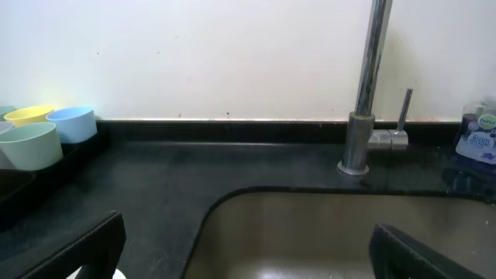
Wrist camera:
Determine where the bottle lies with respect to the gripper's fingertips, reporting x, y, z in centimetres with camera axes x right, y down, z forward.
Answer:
[32.2, -3.2, 25.5]
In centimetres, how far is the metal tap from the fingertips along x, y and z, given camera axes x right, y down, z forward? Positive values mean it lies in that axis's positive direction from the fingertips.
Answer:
[15.3, -10.0, 22.4]
